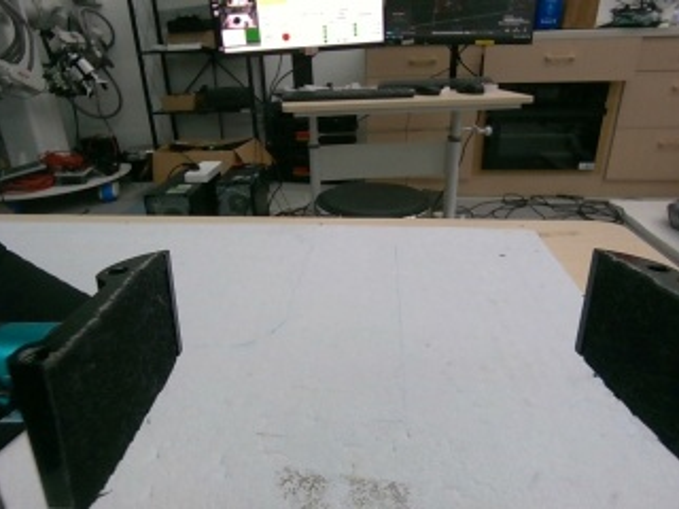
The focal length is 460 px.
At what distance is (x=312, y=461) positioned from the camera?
19.0cm

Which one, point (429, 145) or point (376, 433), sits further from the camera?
point (429, 145)

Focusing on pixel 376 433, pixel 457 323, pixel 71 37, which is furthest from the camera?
pixel 71 37

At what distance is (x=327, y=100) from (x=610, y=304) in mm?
1562

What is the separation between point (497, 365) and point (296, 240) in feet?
0.717

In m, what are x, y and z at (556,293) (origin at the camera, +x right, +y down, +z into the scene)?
(0.148, 0.027, 0.316)

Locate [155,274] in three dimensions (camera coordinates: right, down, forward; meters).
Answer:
(-0.036, 0.004, 0.089)

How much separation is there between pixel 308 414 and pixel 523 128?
2680mm

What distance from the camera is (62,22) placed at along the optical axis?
281.7 cm

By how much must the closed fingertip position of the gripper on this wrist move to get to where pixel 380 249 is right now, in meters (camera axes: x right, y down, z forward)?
(0.028, -0.011, 0.276)

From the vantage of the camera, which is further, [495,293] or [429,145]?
[429,145]

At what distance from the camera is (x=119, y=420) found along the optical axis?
0.073 m

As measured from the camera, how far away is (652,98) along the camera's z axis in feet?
7.871

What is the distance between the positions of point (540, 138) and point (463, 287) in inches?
100.97

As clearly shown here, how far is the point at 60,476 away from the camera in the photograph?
0.196 ft

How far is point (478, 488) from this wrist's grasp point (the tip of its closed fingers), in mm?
116

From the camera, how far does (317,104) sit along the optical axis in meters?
1.483

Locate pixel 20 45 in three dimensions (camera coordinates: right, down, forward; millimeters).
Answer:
(-1786, -1169, 2513)

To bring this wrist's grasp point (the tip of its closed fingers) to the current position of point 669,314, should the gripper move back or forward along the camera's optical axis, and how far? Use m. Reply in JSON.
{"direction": "back", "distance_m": 0.035}

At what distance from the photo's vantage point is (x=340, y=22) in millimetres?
1681

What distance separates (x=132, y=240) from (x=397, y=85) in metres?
1.554

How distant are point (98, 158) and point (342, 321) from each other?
3.242 metres

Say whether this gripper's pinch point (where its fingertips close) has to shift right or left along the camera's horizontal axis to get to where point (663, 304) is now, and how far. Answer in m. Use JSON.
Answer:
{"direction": "right", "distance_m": 0.049}

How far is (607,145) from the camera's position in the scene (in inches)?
99.23

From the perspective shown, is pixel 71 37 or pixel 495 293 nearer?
pixel 495 293

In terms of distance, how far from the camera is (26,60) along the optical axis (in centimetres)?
252.6

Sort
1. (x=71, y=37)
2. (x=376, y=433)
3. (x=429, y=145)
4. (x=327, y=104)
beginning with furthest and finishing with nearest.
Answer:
(x=71, y=37), (x=429, y=145), (x=327, y=104), (x=376, y=433)
